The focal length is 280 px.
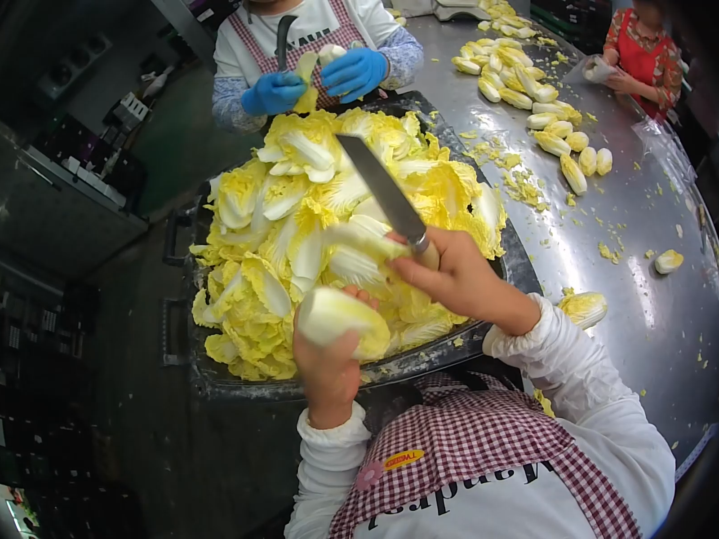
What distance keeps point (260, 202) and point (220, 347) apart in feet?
0.965

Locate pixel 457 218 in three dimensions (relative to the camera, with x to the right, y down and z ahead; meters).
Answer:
(0.146, -0.075, 0.387)

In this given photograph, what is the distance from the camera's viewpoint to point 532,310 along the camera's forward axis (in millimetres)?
234

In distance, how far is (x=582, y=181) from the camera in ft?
1.544

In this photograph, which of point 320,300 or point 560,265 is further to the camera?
point 560,265

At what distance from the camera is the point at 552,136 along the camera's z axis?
1.678 feet

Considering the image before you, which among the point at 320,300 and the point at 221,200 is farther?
the point at 221,200

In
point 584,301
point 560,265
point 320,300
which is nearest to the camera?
point 320,300

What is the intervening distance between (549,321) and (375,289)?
8.56 inches

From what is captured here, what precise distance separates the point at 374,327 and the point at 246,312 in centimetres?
26.1

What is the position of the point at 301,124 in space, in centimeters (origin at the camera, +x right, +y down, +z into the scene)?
(-9.5, -25.3, 42.9)

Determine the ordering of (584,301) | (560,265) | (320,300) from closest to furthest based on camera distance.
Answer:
(320,300) < (584,301) < (560,265)

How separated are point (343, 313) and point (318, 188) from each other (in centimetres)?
23.5

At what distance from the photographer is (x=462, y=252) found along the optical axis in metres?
0.227

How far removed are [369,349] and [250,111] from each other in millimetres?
456

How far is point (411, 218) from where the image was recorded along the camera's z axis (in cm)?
21.5

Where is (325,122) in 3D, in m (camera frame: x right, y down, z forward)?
(-0.051, -0.246, 0.414)

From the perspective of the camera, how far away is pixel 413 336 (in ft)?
1.269

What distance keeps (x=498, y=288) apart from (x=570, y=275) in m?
0.403

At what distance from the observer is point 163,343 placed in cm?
43.6

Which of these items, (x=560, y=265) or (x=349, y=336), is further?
(x=560, y=265)

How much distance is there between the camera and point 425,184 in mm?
378

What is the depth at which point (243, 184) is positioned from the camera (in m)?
0.499
